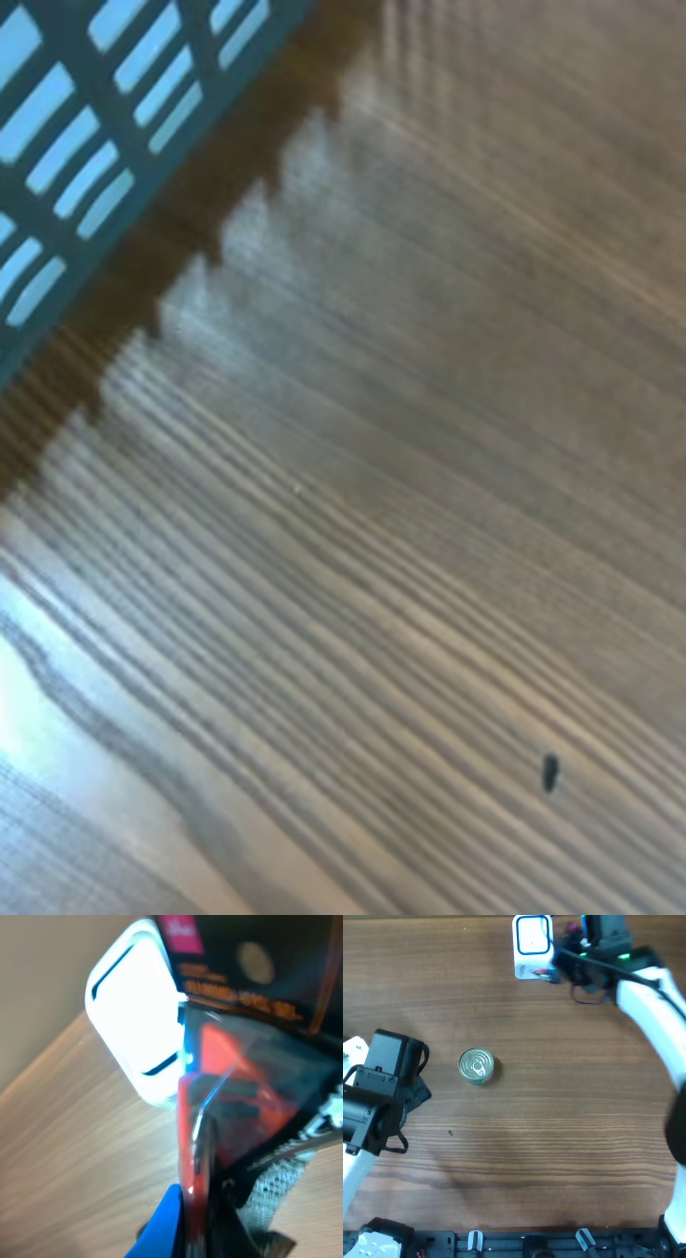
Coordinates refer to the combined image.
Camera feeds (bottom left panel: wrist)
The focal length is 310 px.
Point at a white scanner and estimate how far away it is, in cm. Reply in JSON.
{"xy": [133, 1020], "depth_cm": 22.9}
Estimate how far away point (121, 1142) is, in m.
0.355
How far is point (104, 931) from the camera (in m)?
0.301
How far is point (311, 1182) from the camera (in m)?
0.232
